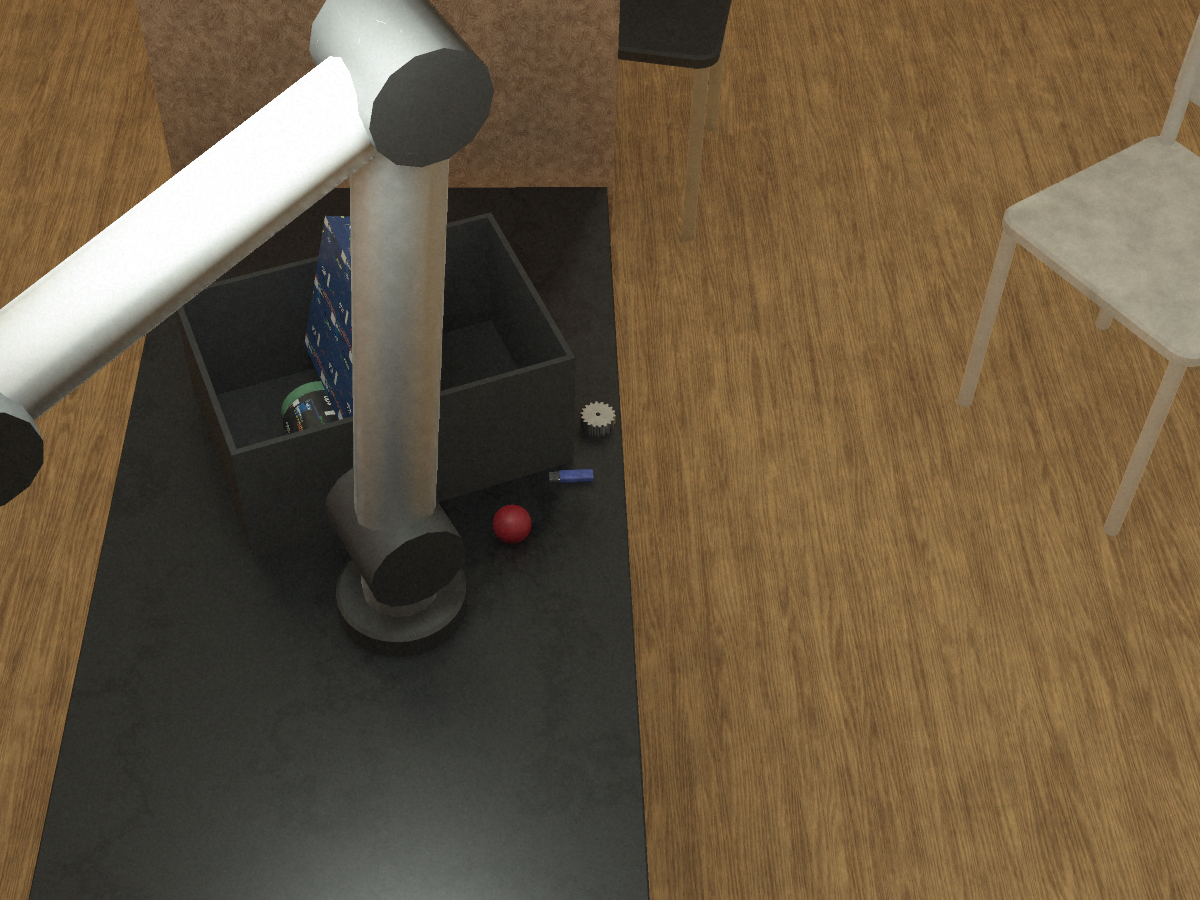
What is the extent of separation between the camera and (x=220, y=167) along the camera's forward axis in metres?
1.243

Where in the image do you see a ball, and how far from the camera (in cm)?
(512,523), 181.0 cm

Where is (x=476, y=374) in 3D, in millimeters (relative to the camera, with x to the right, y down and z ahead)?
(-150, -91, 2008)

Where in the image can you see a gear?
(597, 419)

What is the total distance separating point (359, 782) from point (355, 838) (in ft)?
0.201

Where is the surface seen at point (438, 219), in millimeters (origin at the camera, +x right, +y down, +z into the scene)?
(-134, -191, 1373)

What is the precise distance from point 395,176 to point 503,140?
94.0cm

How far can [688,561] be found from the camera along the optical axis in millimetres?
2903

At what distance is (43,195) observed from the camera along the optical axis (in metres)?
3.512

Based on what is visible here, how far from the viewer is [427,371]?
4.877ft

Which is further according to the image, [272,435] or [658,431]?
[658,431]

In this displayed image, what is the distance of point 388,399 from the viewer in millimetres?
1494

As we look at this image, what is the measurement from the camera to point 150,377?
1996mm

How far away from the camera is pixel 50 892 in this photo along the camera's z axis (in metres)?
1.551

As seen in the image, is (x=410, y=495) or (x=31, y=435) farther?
(x=410, y=495)

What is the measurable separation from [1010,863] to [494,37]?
144.7cm

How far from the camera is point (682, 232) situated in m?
3.456

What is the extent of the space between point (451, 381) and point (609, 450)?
0.713ft

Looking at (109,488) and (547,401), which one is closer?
(547,401)
